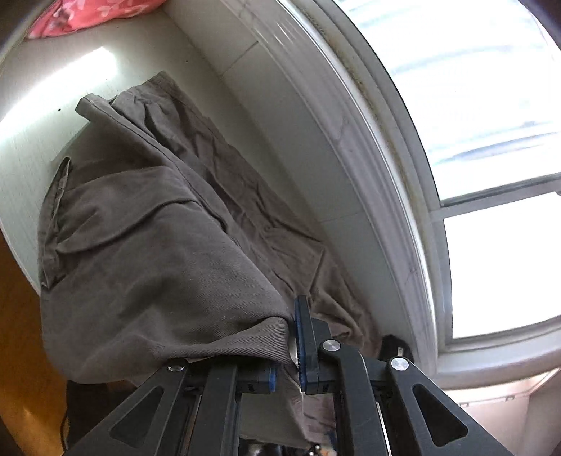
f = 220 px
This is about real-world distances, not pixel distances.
The direct distance between the spot at pixel 343,325 and the spot at pixel 294,328 works out to 0.391 m.
The direct distance between the spot at pixel 373,148 and the spot at pixel 268,138 works out to 0.205 m.
The direct distance between the spot at pixel 376,351 and the spot at pixel 387,308 works out to 0.171 m.
Measured from the camera, the spot at pixel 384,185 sits behind the spot at pixel 294,328 by 0.272 m.
Weighing the spot at pixel 268,138 against the spot at pixel 373,148 for camera distance, the nearer is the spot at pixel 373,148.
Measured from the camera, the farther of the spot at pixel 387,308 and the spot at pixel 343,325 is the spot at pixel 387,308.
The camera sees the spot at pixel 376,351 at a depth of 0.612 m.
